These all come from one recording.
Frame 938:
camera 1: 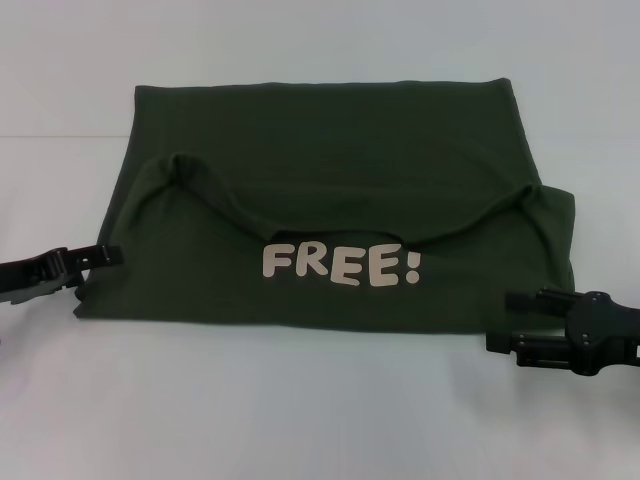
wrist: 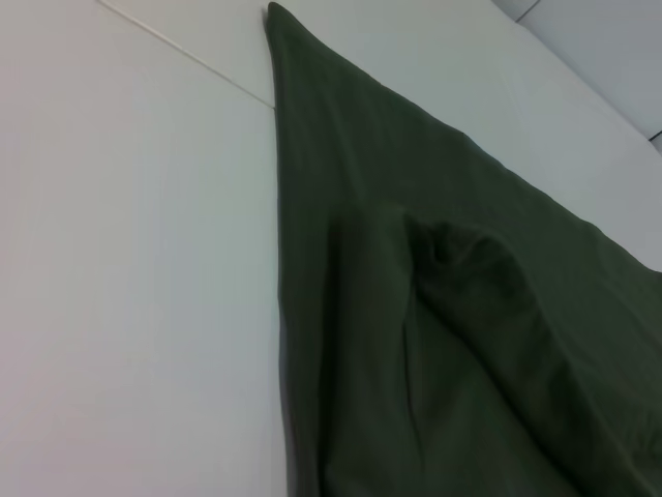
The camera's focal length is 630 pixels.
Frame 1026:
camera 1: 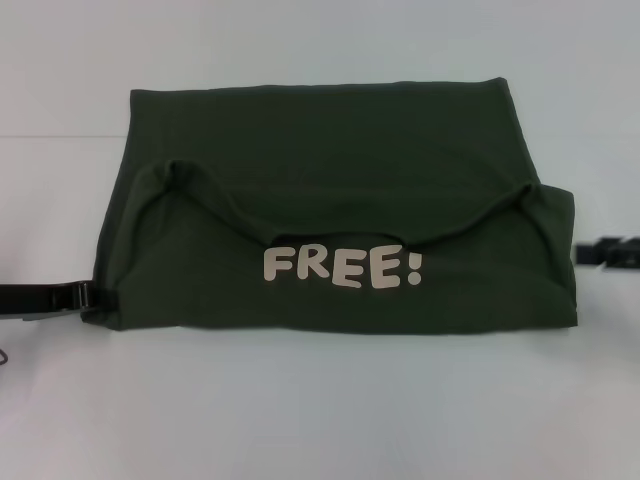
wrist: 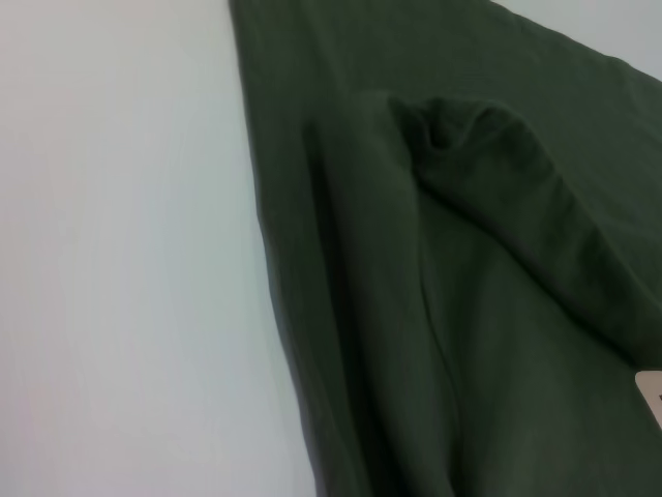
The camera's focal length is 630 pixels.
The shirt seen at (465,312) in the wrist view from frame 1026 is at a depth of 10.5 inches.
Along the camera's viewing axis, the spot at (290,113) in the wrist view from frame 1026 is 11.1 inches out.
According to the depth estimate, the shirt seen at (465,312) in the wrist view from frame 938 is 12.6 inches from the camera.
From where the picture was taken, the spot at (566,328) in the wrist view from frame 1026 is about 11.7 inches away.
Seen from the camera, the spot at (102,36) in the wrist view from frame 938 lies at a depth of 11.2 inches.
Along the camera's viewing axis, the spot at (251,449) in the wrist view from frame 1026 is 7.4 inches out.
